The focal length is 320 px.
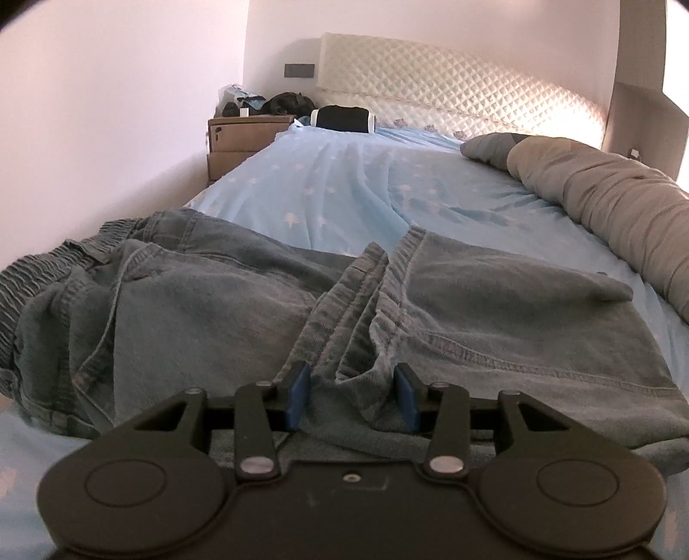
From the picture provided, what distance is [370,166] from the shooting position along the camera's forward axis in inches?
28.18

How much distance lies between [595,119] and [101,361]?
2.209 meters

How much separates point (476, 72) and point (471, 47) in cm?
18.3

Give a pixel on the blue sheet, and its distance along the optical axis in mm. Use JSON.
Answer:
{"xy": [345, 185], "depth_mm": 575}

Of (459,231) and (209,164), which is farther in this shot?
(209,164)

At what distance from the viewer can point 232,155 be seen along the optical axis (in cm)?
132.1

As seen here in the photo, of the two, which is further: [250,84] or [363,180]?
[250,84]

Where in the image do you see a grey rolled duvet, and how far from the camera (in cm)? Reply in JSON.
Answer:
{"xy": [603, 194], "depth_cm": 50.0}

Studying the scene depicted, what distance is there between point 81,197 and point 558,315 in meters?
1.016

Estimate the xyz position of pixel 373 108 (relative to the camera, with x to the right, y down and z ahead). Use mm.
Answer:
(120, -931, 1448)

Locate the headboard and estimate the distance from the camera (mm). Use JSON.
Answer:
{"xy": [431, 78], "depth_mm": 1323}

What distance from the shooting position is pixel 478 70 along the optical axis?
4.146 feet

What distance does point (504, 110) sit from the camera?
1.352 m

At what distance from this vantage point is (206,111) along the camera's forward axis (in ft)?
3.948

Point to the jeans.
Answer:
[241, 302]

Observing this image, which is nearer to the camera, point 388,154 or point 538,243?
point 538,243

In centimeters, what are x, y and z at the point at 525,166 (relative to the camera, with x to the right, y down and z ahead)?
(47.1, -34.0, 73.1)

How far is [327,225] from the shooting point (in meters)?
0.430

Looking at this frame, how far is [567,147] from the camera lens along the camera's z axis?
0.595m

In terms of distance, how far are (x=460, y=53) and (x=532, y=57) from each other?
467mm

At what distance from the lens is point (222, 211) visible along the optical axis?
44.3 cm
